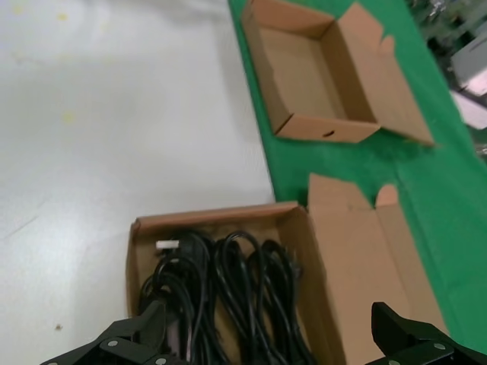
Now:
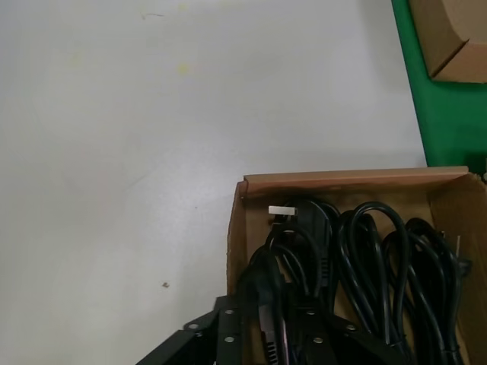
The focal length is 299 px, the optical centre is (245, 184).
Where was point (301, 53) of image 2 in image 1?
[178, 109]
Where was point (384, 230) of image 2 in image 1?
[247, 251]
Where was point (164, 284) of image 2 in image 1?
[57, 327]
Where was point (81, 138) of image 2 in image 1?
out of view
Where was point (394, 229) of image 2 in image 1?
[254, 250]
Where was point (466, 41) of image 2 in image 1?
[292, 114]
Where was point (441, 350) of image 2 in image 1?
[288, 332]
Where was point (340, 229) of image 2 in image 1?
[215, 254]
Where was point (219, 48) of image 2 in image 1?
[104, 99]
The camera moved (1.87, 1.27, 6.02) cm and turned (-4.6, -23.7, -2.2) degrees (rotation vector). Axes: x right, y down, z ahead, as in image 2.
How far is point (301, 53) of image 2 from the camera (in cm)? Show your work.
In image 1: (178, 109)
Lens distortion: small
Corrected for the turn = (178, 109) rotated by (4.6, 23.7, 2.2) degrees = (307, 83)
Disparity in y = 83 - 53 = 30 px
Pixels from centre = 83 - 184 = -101 px
Depth = (focal length * move down - pixels from centre * move ahead) / disparity = (299 * 1.27 - (-101) * 6.02) / 30 = (379.73 - (-608.02)) / 30 = 987.75 / 30 = 32.9 cm
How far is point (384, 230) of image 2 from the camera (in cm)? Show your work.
In image 1: (247, 251)
Lens distortion: small
Corrected for the turn = (247, 251) rotated by (4.6, 23.7, 2.2) degrees = (375, 233)
Disparity in x = 375 - 384 = -9 px, too small to triangulate
Depth ~ 25.6 cm
